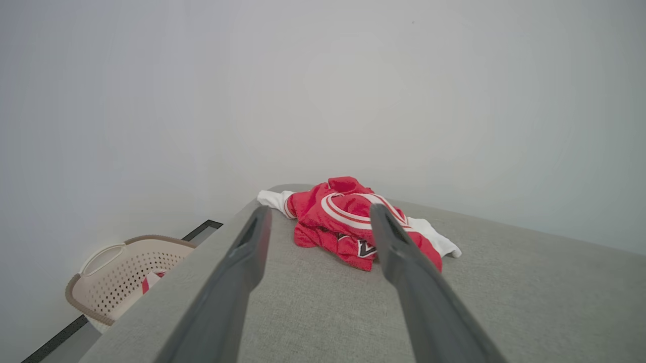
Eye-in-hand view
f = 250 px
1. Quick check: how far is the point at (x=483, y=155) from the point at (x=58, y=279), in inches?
38.9 in
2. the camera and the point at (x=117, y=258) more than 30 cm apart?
Yes
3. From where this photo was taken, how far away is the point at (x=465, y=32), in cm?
47.2 cm
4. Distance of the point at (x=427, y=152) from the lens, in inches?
22.9 in
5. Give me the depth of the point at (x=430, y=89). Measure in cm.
52.7 cm
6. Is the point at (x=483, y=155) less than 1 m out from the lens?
Yes
